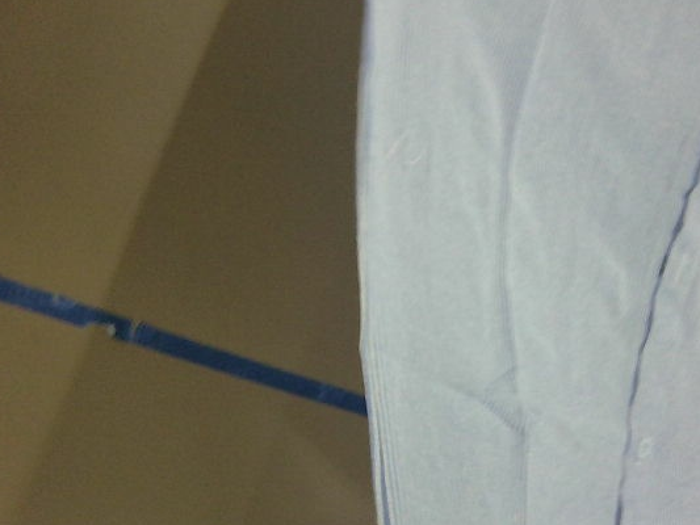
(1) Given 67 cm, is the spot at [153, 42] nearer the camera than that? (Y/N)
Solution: Y
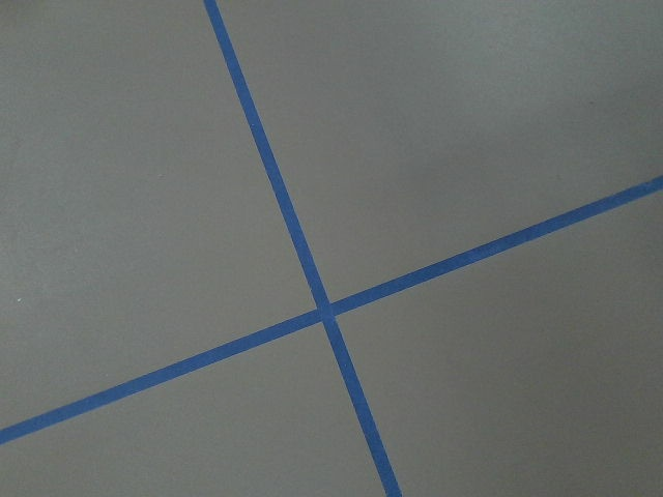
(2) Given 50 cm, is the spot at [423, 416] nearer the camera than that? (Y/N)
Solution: Y
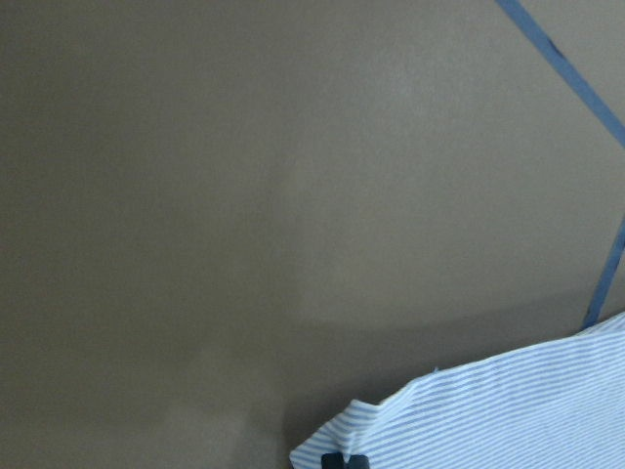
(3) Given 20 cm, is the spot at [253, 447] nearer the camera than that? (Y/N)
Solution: Y
